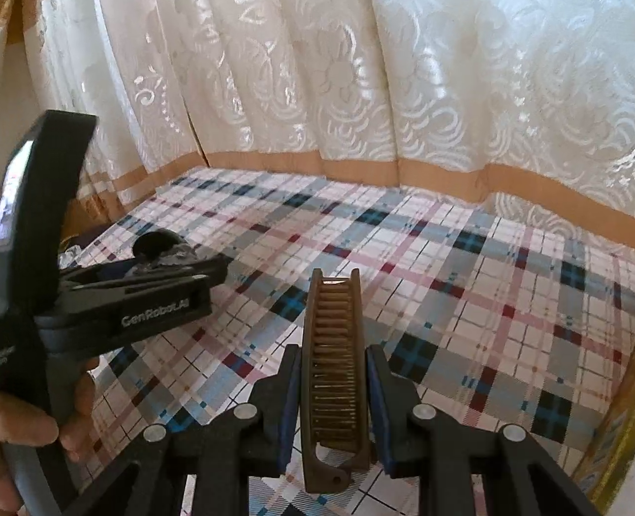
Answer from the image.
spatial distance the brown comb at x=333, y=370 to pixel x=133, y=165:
64.7 centimeters
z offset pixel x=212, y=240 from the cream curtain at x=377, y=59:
6.7 centimeters
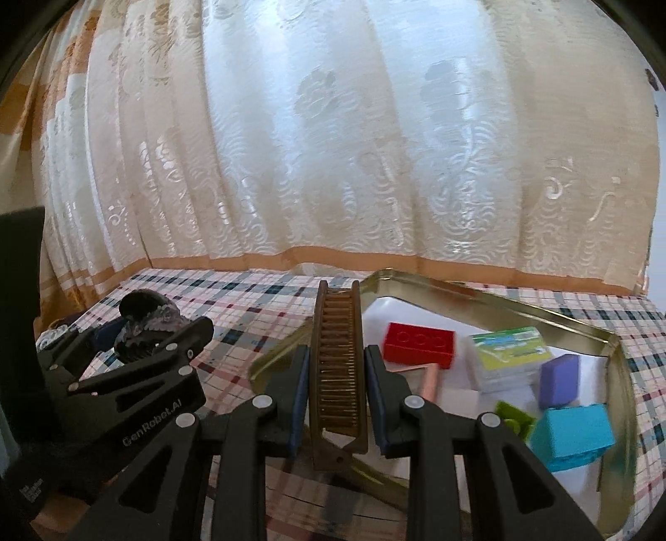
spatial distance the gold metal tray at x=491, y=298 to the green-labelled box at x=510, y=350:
6.4 centimeters
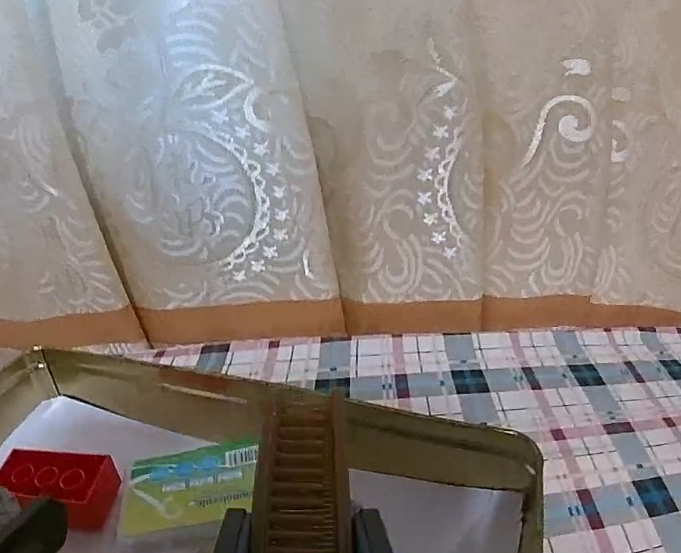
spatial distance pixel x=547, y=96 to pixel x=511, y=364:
17.7 centimeters
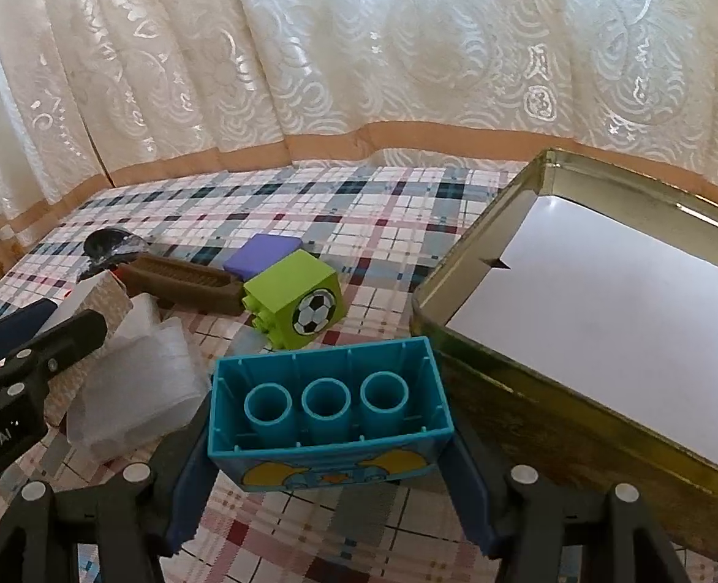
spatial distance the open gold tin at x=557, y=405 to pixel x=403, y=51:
31.3 centimeters
